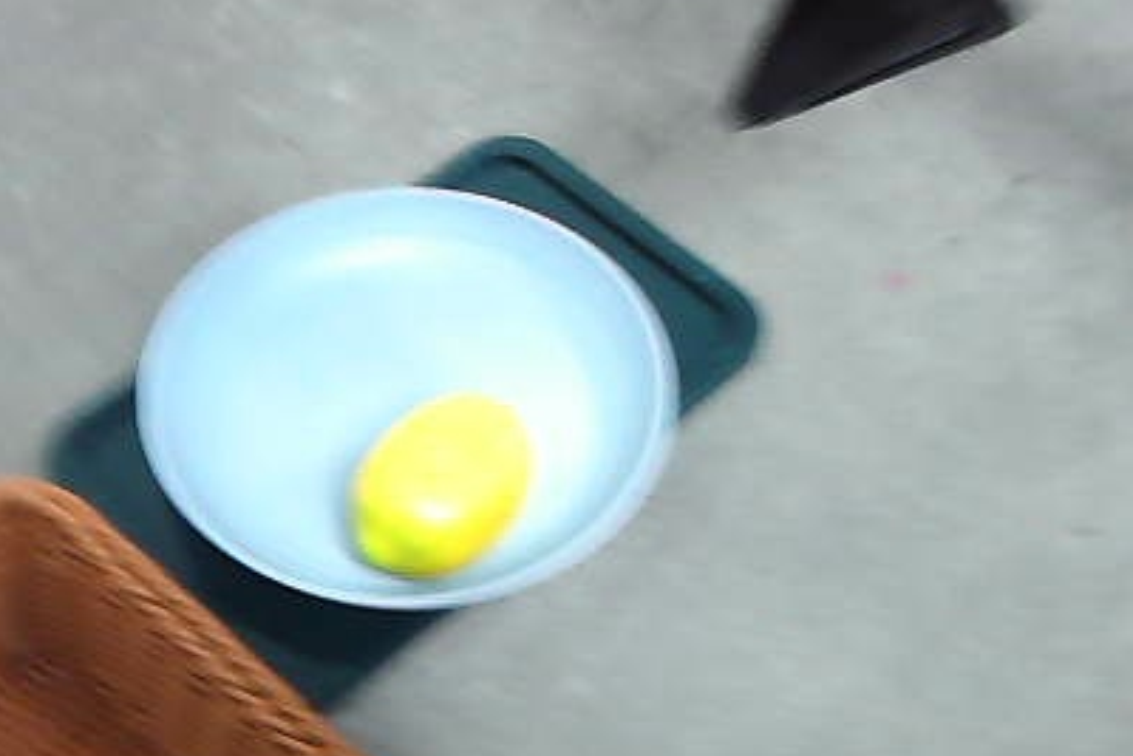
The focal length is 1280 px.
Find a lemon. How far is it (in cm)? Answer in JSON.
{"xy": [443, 479], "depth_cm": 44.2}
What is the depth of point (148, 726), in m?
0.433
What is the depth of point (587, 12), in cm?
64.1
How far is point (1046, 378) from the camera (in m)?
0.524
